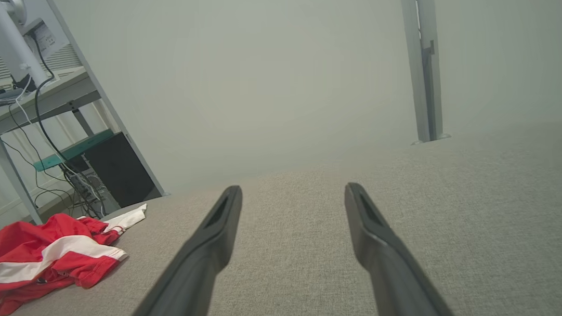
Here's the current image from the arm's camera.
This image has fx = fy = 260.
farthest of pixel x=113, y=51 and pixel x=532, y=296 ... pixel x=113, y=51
pixel x=410, y=204 distance from viewpoint ... 12.1 inches
pixel x=422, y=47 distance to camera ... 25.6 inches
